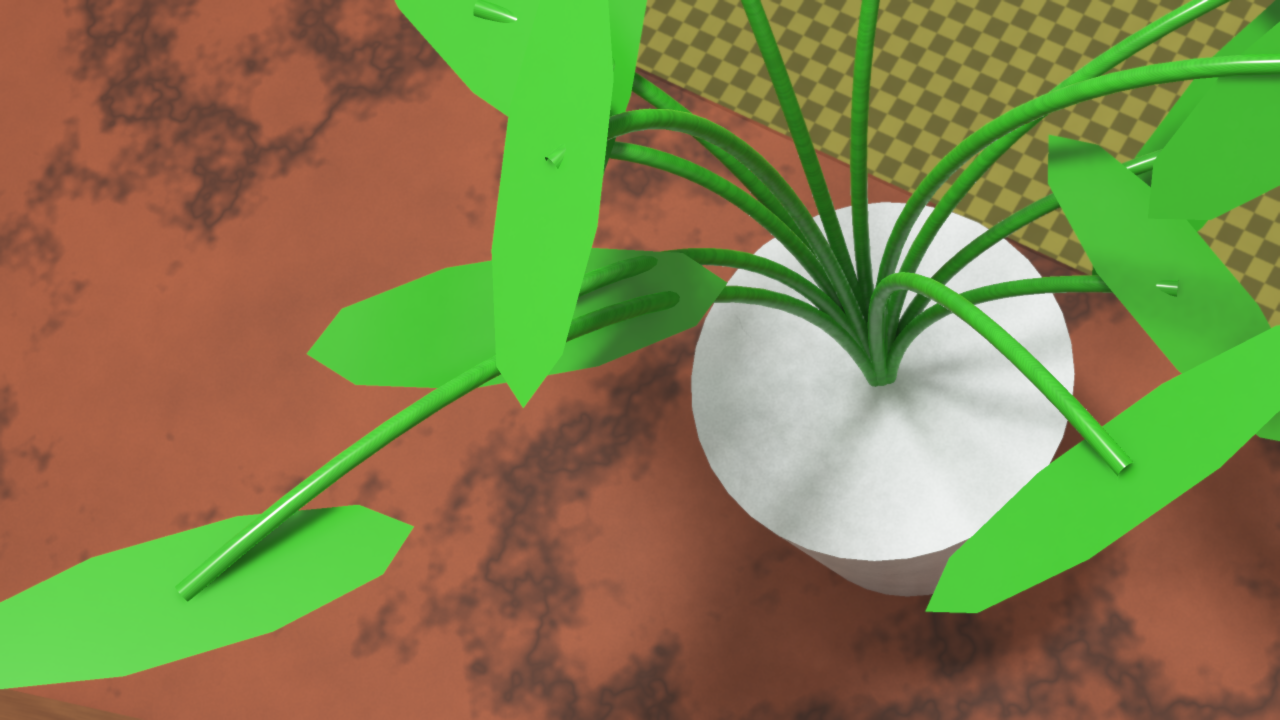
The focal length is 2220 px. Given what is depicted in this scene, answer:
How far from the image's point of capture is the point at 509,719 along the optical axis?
2.269ft

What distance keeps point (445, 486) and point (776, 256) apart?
15.8 centimetres

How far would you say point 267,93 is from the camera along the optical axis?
794 millimetres

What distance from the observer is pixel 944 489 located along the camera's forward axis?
23.31 inches

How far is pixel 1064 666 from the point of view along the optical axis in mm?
663

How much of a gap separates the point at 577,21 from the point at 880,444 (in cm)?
21.9

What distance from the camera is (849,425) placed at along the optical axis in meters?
0.604

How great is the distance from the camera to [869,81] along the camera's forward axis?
0.494m

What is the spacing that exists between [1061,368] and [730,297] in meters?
0.137

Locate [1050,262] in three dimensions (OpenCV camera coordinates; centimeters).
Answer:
(13.2, -3.1, 71.1)

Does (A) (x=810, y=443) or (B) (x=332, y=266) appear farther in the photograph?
(B) (x=332, y=266)

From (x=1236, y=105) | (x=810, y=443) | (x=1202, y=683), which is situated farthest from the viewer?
(x=1202, y=683)

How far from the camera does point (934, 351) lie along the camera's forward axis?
607mm

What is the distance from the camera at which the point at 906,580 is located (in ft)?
2.093

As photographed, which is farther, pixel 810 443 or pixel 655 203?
pixel 655 203

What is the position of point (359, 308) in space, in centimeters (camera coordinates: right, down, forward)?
(-5.9, -1.1, 46.5)

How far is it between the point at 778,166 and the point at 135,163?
0.233 m

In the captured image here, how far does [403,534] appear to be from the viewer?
437 mm

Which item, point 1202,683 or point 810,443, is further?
point 1202,683

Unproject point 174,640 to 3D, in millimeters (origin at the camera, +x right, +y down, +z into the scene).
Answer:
(-89, 53, 421)

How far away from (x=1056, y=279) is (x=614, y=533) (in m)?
0.226

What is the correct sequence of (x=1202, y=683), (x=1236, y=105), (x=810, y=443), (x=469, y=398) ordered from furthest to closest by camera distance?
(x=469, y=398)
(x=1202, y=683)
(x=810, y=443)
(x=1236, y=105)

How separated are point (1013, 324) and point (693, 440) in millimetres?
142
